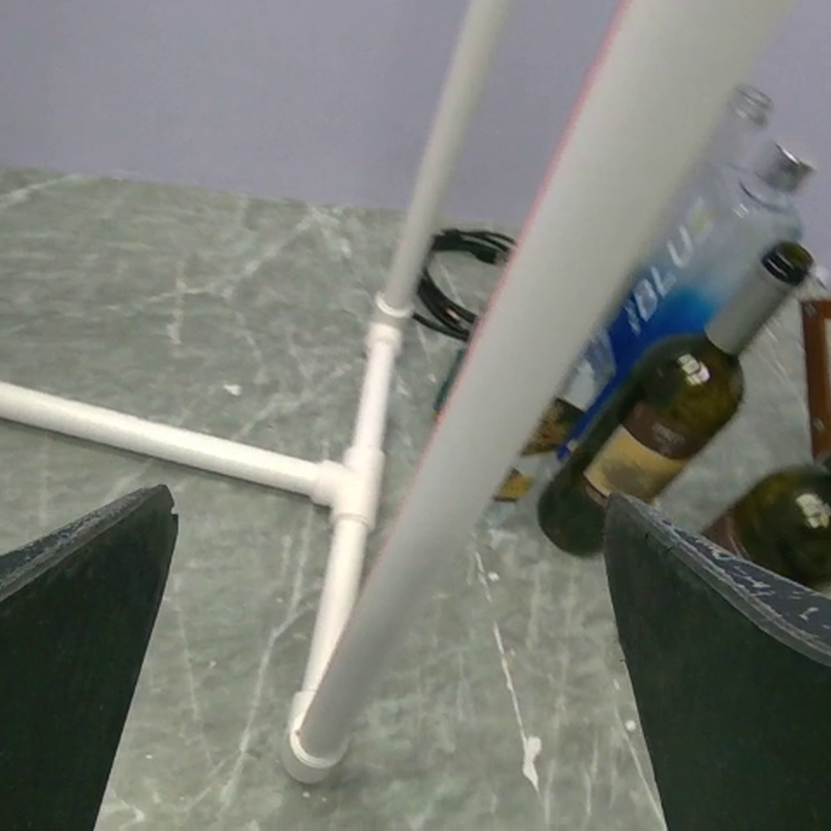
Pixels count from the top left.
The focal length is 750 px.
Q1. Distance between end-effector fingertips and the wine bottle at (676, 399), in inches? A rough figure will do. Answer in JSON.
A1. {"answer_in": 14}

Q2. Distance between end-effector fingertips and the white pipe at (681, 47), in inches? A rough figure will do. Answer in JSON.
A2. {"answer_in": 4}

